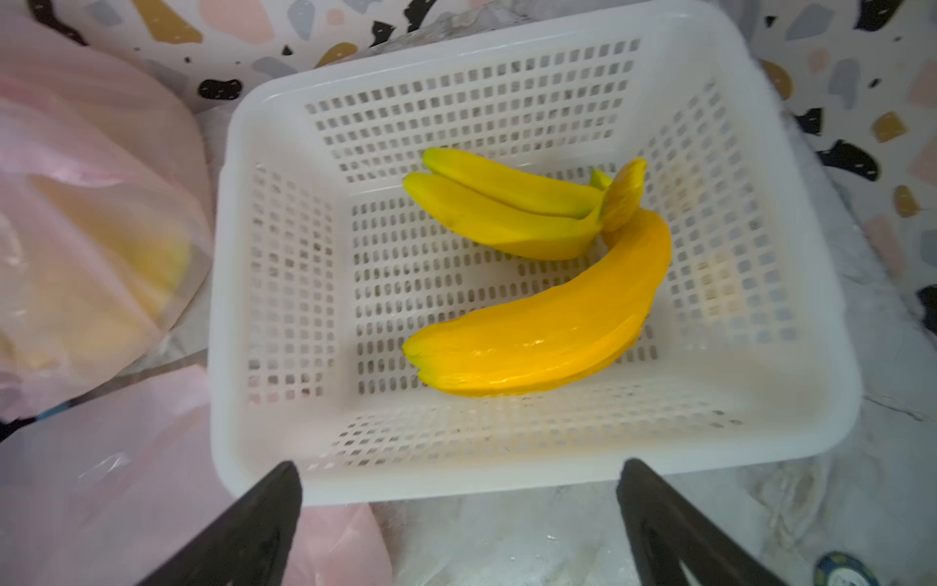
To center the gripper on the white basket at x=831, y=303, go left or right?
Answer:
right
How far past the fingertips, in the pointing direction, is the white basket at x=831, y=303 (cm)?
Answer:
8.7
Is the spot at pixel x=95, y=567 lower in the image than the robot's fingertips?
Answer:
yes
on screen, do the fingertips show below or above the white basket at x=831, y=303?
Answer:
below
